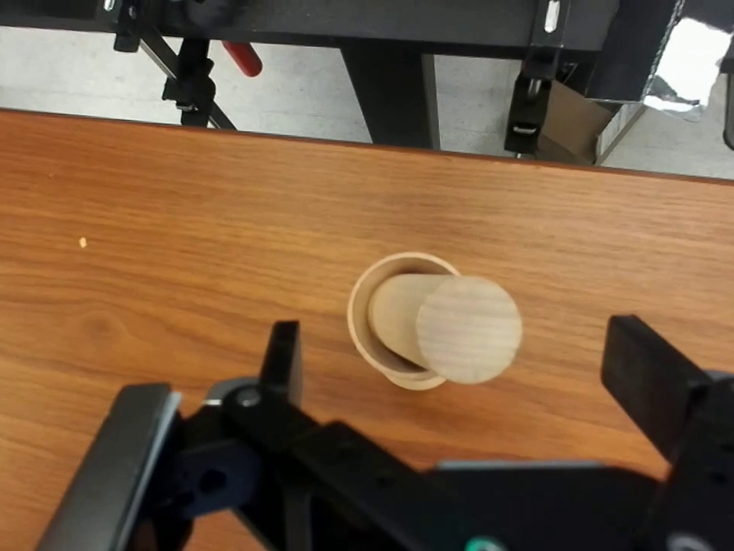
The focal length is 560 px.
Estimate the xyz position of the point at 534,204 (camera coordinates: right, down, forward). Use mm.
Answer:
(81, -34, 273)

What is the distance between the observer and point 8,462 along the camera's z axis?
0.291m

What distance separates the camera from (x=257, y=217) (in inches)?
11.64

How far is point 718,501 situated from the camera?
7.8cm

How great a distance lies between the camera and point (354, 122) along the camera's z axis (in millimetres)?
1119

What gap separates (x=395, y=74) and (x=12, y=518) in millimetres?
473

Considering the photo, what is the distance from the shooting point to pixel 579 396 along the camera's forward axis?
25.4 centimetres

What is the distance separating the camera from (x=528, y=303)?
0.869 feet

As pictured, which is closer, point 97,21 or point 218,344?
point 218,344

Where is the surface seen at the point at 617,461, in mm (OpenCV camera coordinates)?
(109, 81, 246)

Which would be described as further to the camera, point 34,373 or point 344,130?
point 344,130

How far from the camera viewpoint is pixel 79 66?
1.232 meters

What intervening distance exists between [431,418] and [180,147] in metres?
0.199

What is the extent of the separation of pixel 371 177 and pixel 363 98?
0.360m

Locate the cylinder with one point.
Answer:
(448, 329)

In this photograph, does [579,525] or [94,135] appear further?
[94,135]

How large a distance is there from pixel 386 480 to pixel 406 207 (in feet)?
0.698

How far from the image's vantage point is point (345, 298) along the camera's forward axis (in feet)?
0.916
